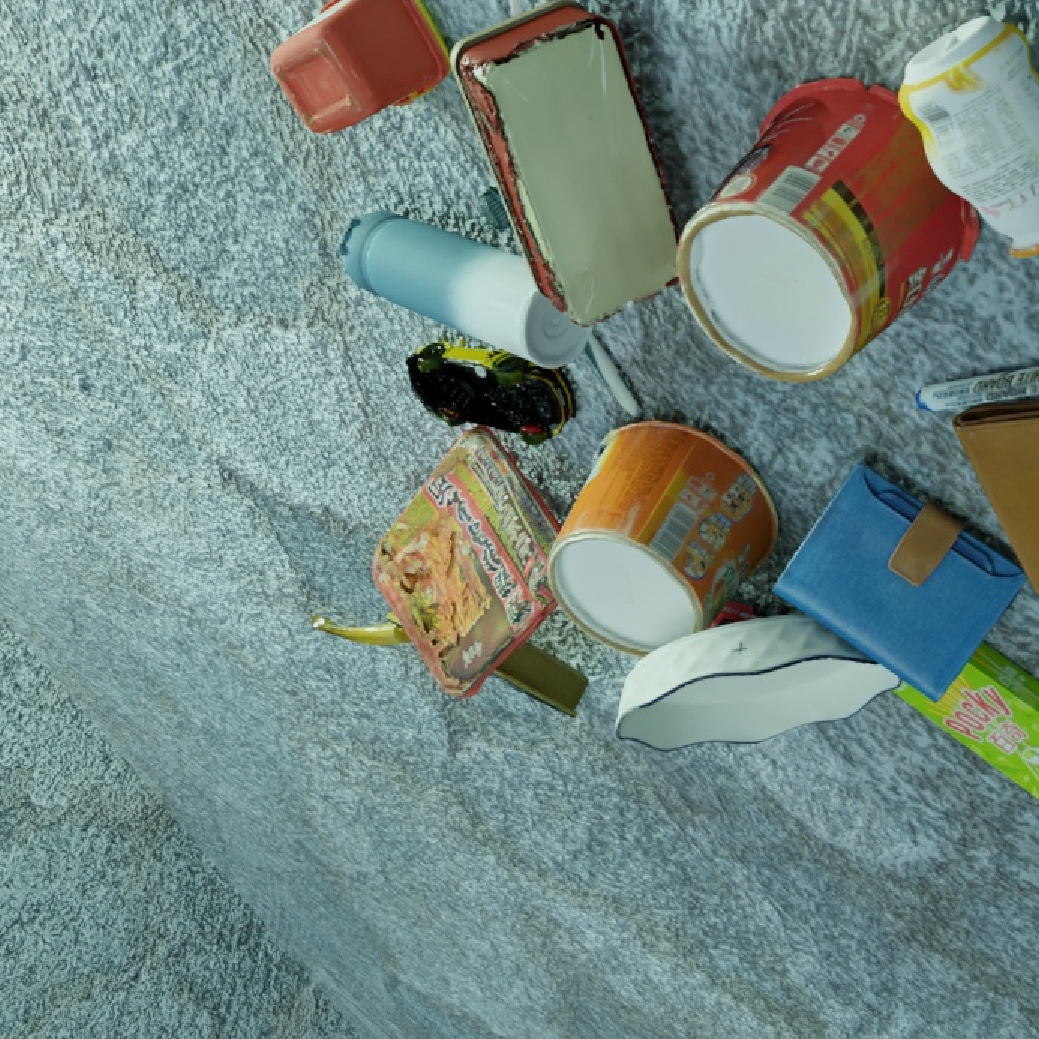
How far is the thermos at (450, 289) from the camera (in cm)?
95.9
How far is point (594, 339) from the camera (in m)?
0.96
